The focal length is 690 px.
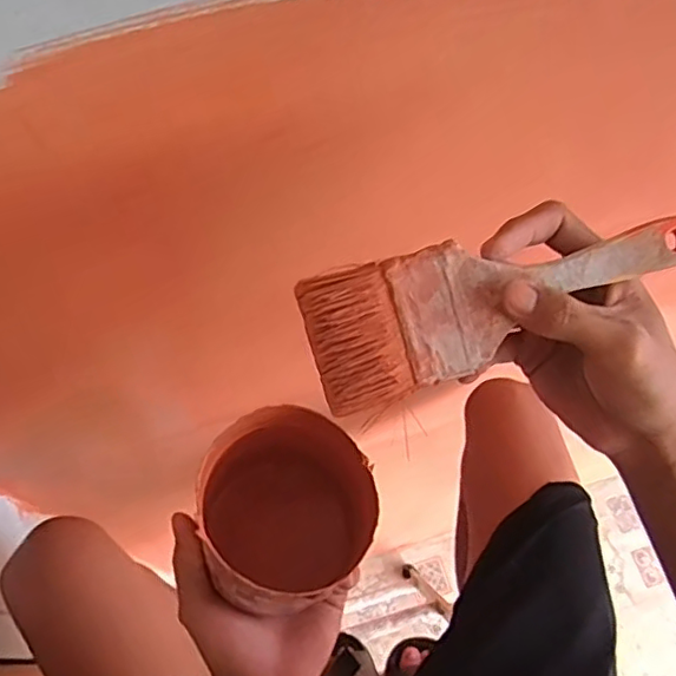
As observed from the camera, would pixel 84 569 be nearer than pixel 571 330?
No

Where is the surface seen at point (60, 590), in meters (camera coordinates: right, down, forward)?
(-0.244, 0.224, 0.621)

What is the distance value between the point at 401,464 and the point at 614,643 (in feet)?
4.22

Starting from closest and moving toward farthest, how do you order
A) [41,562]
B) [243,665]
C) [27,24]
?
1. [27,24]
2. [243,665]
3. [41,562]

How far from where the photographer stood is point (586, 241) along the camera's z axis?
1.072 feet

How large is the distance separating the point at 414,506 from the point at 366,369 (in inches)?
66.77

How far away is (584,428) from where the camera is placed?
344 millimetres

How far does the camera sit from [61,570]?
62.8cm

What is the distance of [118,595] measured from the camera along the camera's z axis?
62.9 cm

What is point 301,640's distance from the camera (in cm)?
42.2

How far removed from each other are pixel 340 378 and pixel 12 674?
53.1cm

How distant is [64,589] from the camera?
2.039 ft

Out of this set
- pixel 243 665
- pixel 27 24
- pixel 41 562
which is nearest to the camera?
pixel 27 24

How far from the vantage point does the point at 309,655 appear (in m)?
0.42

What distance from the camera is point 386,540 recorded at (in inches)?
80.34

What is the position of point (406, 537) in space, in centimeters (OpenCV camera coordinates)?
(20.1, 58.0, 198.3)

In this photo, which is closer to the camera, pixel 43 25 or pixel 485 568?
pixel 43 25

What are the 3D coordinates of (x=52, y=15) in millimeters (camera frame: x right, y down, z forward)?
(-120, -136, 298)

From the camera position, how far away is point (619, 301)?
12.58 inches

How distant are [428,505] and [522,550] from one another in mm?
1283

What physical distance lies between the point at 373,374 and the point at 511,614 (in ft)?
1.40

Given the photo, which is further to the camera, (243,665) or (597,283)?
(243,665)

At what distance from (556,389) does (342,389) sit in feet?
0.38
